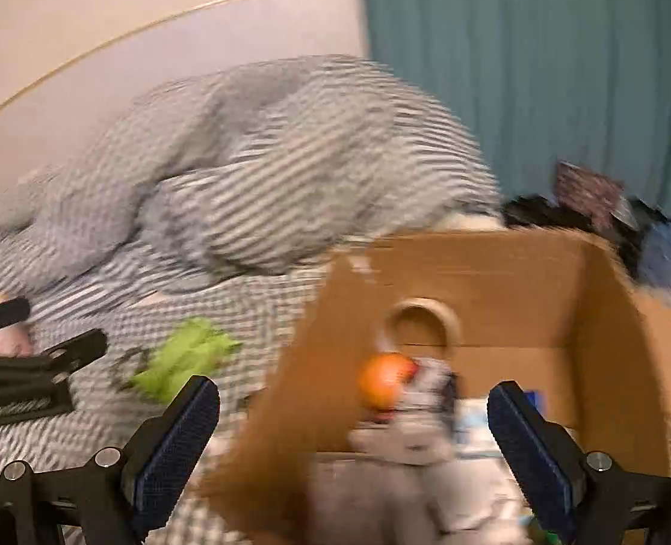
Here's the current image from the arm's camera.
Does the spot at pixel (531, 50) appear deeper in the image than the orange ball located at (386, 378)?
Yes.
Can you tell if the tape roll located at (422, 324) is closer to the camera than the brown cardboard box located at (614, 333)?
No.
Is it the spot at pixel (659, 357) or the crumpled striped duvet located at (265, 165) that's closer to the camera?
The spot at pixel (659, 357).
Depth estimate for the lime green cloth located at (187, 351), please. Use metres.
0.452 m.
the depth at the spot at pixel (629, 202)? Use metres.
1.596 m.
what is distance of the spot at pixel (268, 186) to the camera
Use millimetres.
517 mm.
